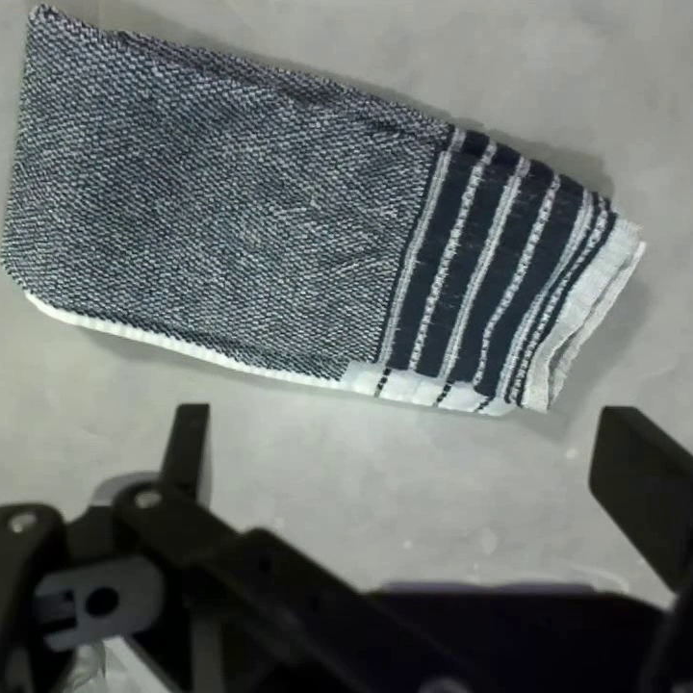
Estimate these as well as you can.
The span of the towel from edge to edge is 0.171 meters.
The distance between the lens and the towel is 0.385 meters.
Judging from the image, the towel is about 0.331 meters long.
